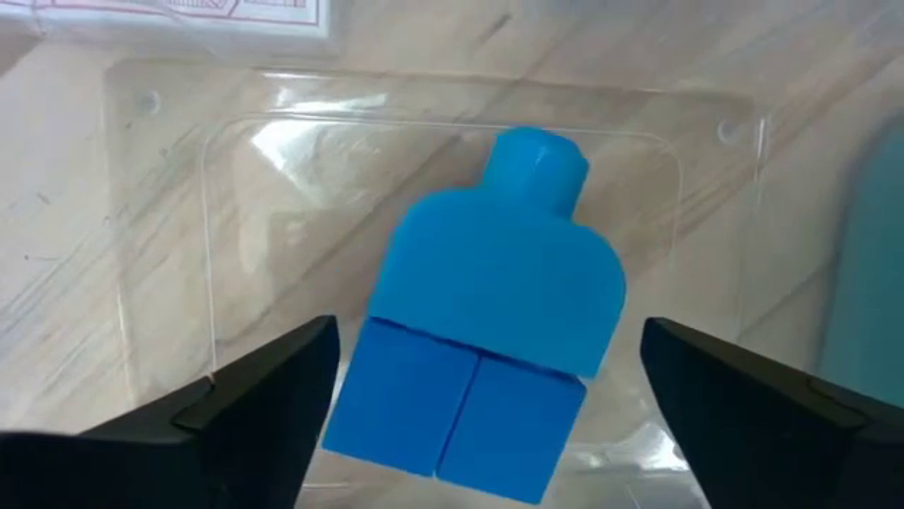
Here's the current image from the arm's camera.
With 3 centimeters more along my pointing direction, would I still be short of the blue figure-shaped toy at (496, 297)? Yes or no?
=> no
